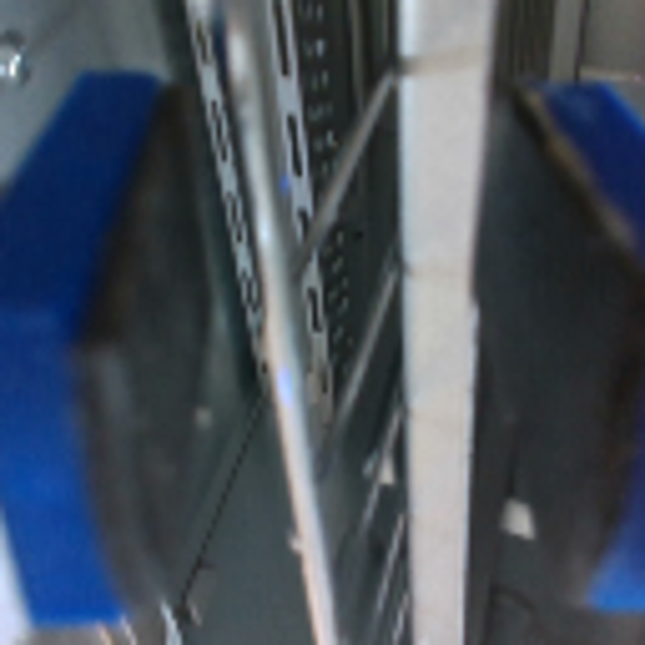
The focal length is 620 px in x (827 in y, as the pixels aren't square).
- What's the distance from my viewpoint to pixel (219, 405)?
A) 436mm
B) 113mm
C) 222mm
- C
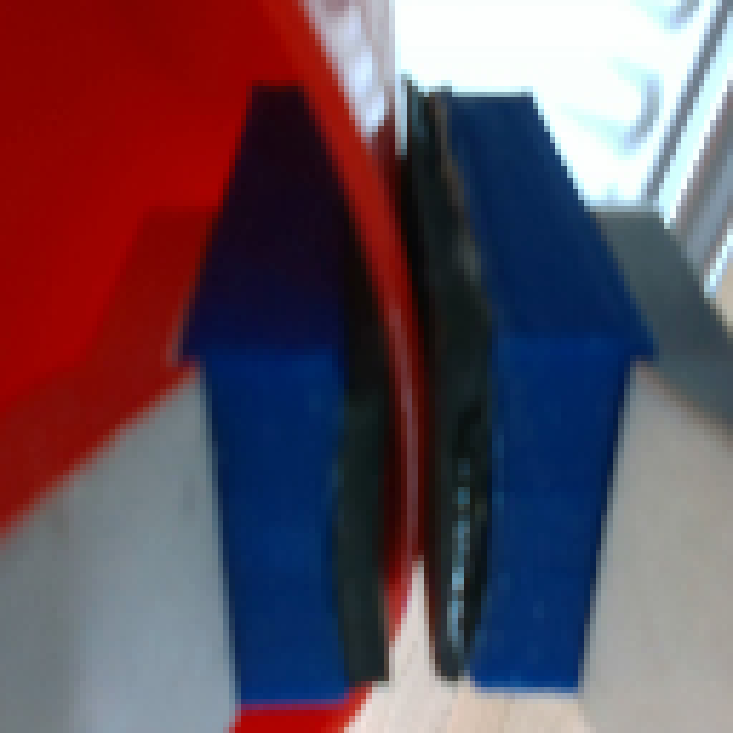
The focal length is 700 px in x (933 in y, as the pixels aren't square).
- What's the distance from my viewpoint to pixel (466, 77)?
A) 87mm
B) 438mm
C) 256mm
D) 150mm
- C
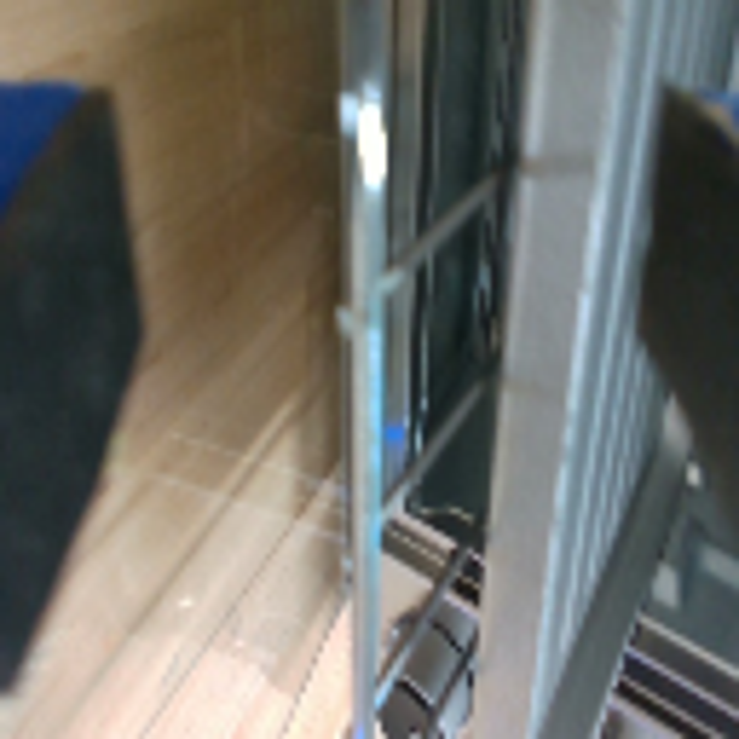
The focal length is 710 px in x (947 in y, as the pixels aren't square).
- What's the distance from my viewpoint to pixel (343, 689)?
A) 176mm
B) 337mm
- B
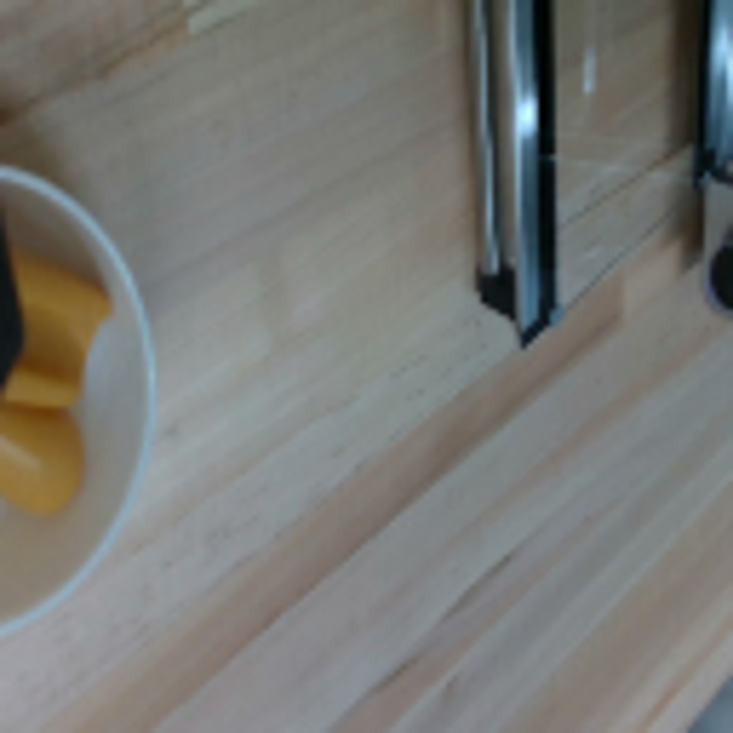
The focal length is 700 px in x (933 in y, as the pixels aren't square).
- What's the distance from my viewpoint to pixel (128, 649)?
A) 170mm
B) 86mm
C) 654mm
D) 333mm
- D
